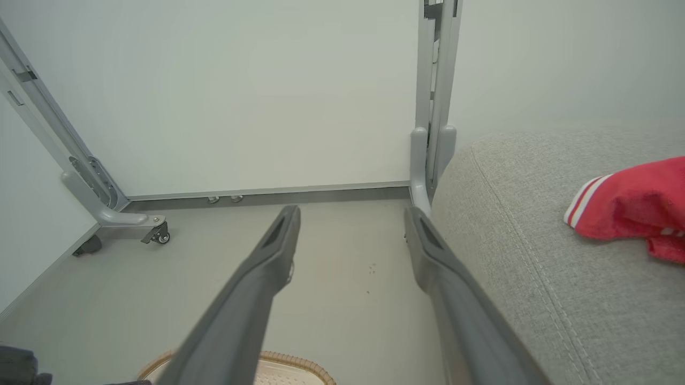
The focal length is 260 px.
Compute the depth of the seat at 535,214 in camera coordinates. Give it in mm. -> About 241 mm
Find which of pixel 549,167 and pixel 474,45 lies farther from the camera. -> Pixel 474,45
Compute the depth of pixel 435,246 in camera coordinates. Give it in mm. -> About 87 mm
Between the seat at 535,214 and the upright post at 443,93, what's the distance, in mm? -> About 433 mm
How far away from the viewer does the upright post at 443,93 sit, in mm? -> About 595 mm
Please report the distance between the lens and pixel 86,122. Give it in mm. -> About 700 mm
